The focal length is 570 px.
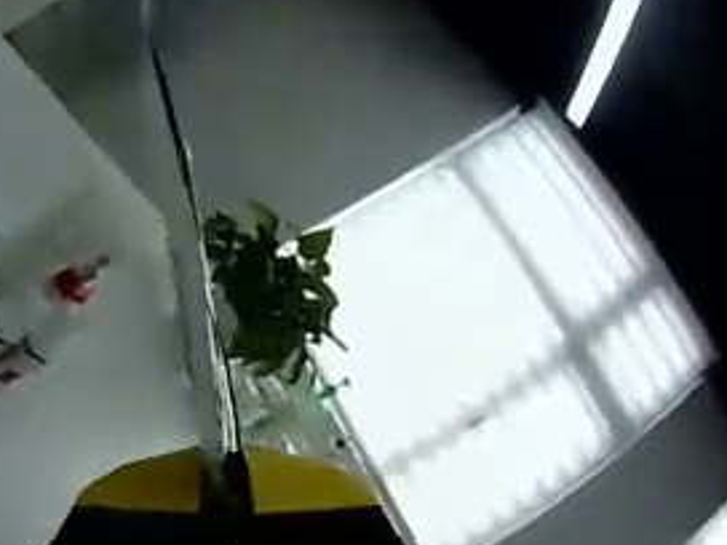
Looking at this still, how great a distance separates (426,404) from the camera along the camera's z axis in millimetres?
2532

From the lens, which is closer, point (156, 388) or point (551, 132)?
point (156, 388)

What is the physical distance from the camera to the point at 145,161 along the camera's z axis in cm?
268.6

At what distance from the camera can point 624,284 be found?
8.794ft

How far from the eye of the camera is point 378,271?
2684mm

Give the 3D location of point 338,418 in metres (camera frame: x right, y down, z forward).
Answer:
(-0.093, 0.655, 2.498)

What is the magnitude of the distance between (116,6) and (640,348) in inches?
139.32

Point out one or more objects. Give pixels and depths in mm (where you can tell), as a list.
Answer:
- potted plant (265, 289): 1113 mm
- bright window (514, 316)

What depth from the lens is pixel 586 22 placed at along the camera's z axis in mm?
2575

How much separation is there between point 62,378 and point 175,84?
2652 millimetres

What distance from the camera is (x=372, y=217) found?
9.025ft

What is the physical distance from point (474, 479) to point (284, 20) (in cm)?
259.6

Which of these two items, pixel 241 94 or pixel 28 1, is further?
pixel 241 94

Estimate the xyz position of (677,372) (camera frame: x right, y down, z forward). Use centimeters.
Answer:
(165.1, 55.7, 257.4)

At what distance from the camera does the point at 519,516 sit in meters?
2.401

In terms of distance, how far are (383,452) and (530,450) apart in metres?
0.690

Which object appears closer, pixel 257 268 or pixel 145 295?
pixel 145 295

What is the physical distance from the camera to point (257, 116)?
110.08 inches
